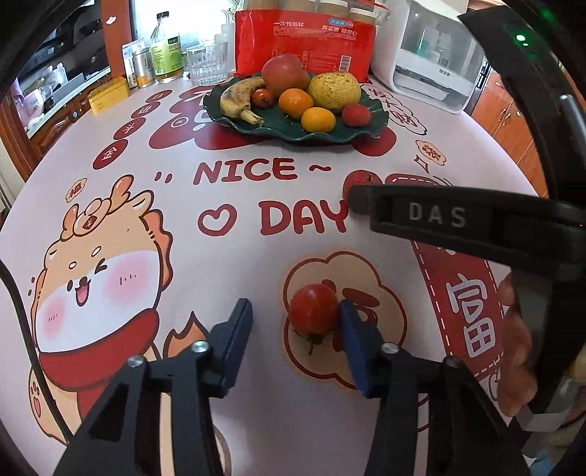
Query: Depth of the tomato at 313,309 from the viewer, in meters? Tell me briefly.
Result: Seen from the camera, the tomato at 313,309 lies at a depth of 0.11 m.
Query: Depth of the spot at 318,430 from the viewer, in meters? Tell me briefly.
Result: Seen from the camera, the spot at 318,430 lies at a depth of 0.09 m.
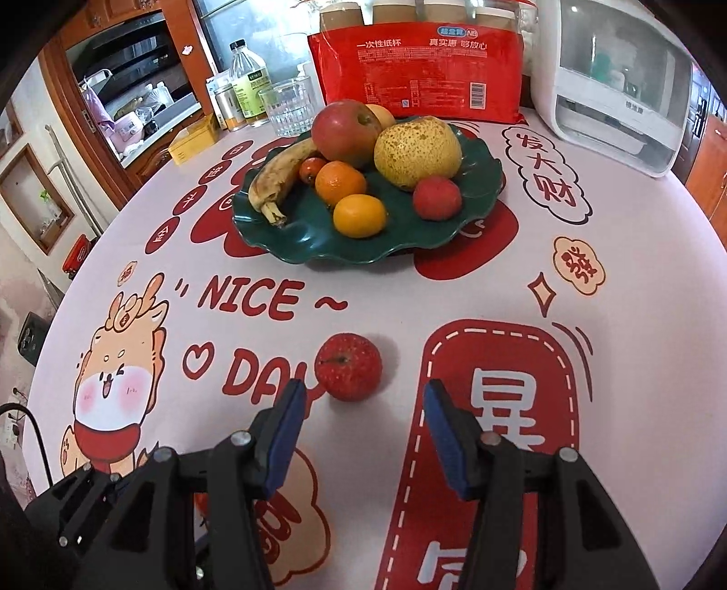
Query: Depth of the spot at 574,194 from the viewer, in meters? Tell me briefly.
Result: Seen from the camera, the spot at 574,194 lies at a depth of 0.20 m.
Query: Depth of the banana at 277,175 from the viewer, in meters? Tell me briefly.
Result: Seen from the camera, the banana at 277,175 lies at a depth of 0.21 m.
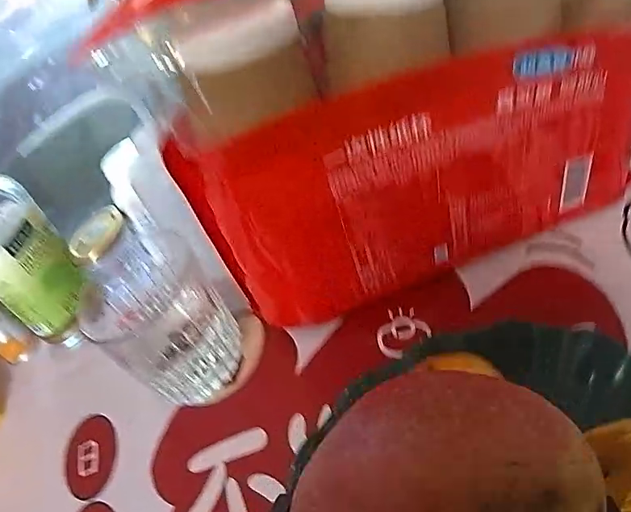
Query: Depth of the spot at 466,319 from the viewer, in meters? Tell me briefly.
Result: Seen from the camera, the spot at 466,319 lies at a depth of 0.28 m.
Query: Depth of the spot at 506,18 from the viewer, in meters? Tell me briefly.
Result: Seen from the camera, the spot at 506,18 lies at a depth of 0.21 m.
